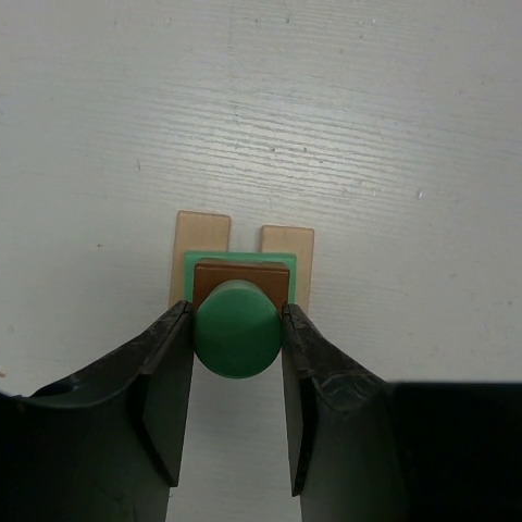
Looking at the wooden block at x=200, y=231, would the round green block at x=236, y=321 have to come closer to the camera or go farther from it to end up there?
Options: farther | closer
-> farther
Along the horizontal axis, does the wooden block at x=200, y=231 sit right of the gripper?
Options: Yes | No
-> No
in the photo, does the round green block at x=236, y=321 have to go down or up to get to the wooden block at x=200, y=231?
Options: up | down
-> up
